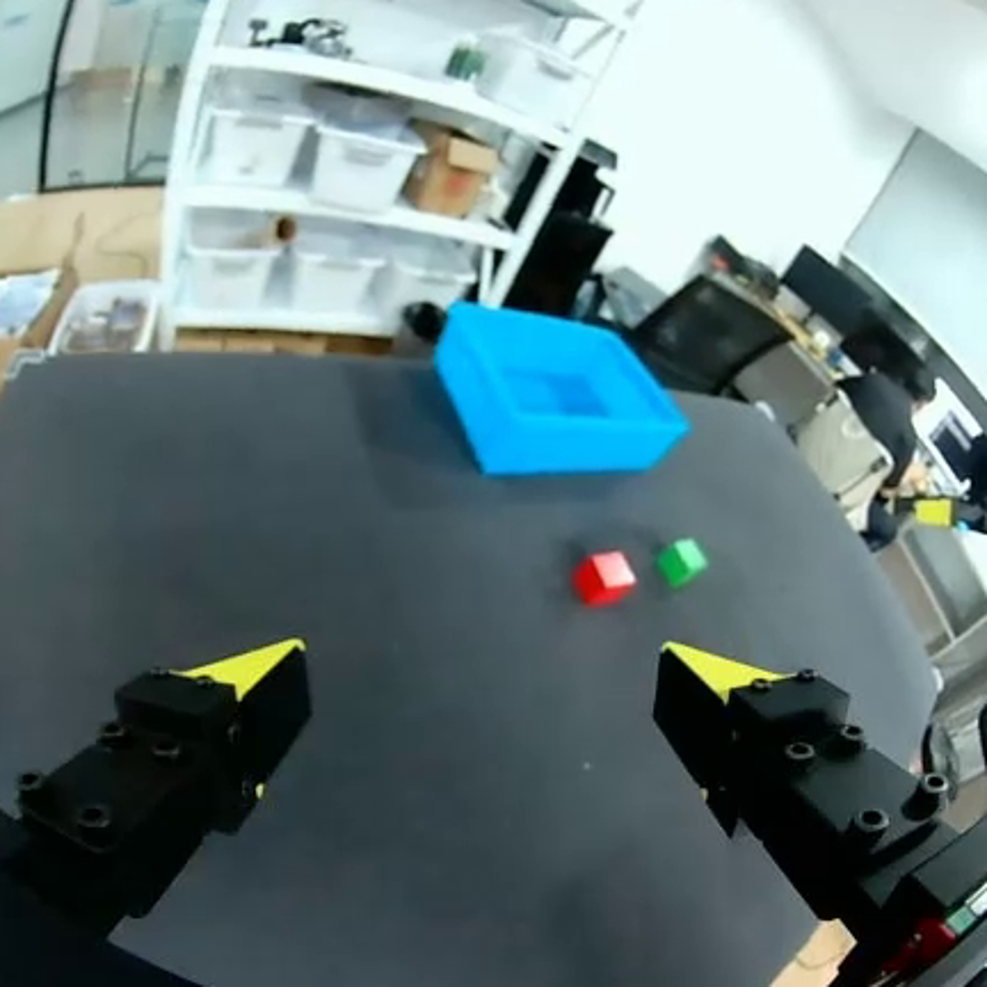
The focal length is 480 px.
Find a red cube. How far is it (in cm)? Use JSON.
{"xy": [606, 576], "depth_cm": 34.5}
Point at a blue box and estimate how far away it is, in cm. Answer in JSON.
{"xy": [549, 394], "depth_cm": 53.8}
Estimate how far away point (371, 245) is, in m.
1.492
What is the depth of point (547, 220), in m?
1.590
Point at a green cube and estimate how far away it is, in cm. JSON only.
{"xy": [681, 563], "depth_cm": 39.8}
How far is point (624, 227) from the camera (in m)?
2.084
